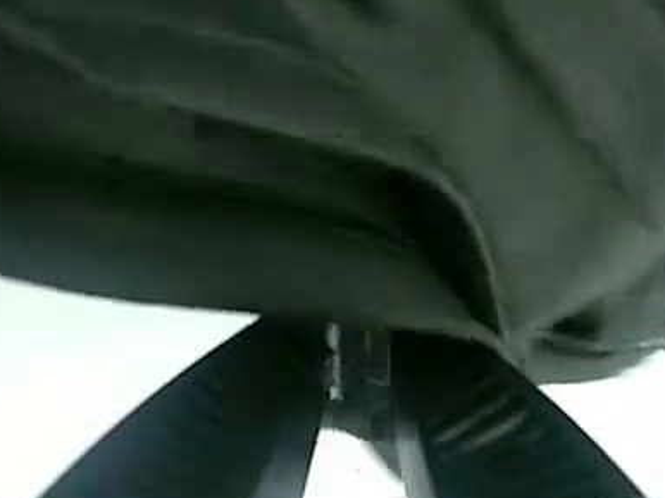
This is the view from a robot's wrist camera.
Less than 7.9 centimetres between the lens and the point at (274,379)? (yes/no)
No.

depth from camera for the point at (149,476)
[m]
It's roughly 0.089 metres from the lens.

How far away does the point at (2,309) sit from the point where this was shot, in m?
Around 0.152 metres.

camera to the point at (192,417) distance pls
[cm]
9.9 centimetres, roughly.

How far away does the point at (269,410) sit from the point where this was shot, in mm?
About 102 millimetres.

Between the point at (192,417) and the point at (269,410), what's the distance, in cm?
I'd say 1.0 centimetres.

